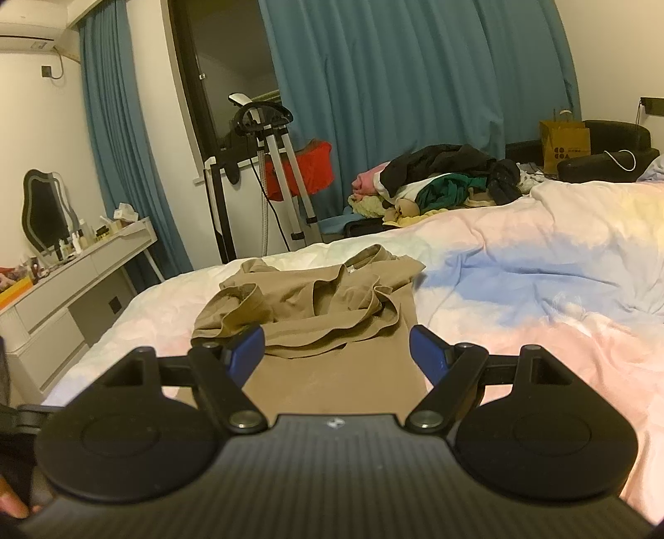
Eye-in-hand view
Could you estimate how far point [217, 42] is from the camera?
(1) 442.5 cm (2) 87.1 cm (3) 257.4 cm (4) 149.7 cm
4
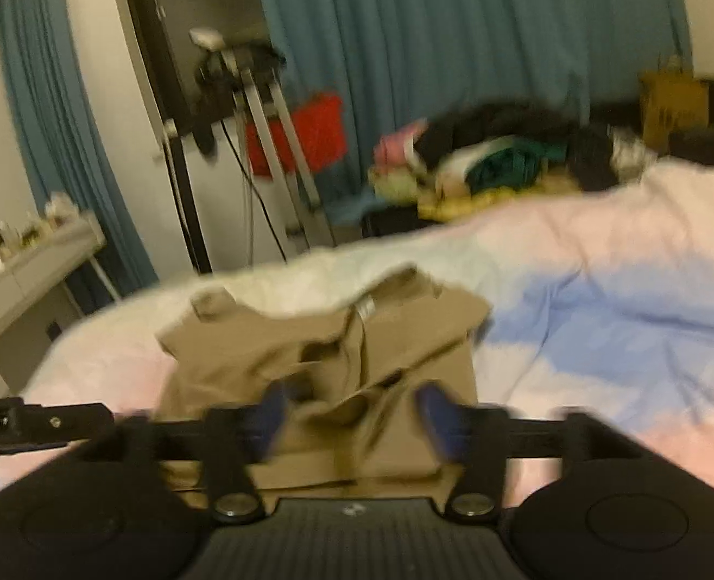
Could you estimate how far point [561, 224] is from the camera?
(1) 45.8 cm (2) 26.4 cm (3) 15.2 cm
1
